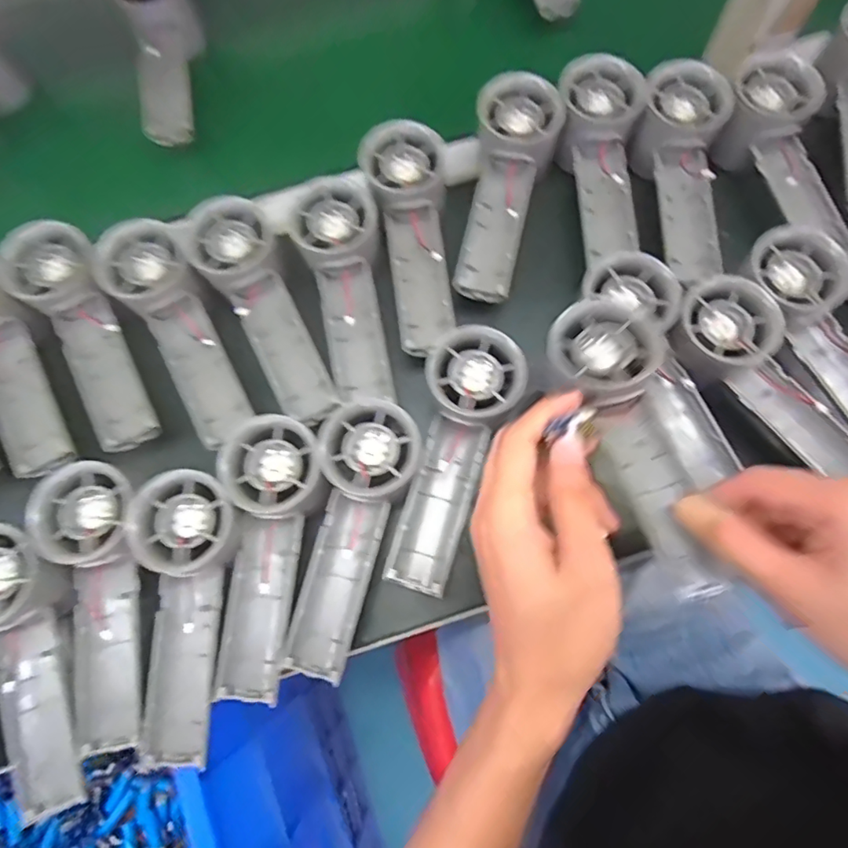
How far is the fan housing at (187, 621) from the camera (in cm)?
30.3
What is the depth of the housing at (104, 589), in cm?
30.8
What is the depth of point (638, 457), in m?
0.27
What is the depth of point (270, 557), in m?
0.30
